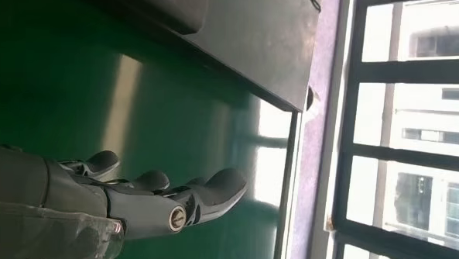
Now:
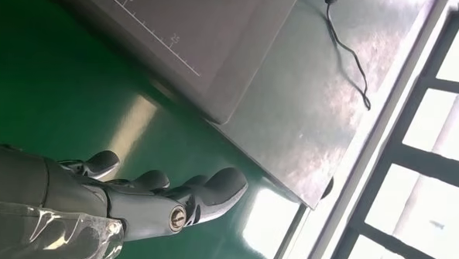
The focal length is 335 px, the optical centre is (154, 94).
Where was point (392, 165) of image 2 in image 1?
[360, 84]
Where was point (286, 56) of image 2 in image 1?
out of view
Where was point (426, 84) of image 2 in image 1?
[365, 3]
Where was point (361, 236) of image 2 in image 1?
[354, 157]
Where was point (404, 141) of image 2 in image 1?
[363, 59]
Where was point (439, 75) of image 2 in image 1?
out of view
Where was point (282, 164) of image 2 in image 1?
[262, 71]
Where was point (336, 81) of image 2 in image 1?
out of view
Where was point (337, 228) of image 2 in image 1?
[332, 156]
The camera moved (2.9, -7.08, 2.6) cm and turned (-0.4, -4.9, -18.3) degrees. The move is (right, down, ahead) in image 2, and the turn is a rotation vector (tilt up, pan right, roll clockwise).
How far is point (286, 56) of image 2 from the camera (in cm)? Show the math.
Match in image 1: out of view, so can't triangulate
Estimated depth ≈ 38.5 cm
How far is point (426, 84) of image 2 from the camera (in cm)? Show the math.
Match in image 1: (365, 3)
Lens distortion: small
With the camera's turn undone = (365, 3) rotated by (0.4, 4.9, 18.3) degrees = (427, 75)
Shift in y = 75 - 84 = -9 px, too small to triangulate
Estimated depth ≈ 252.2 cm
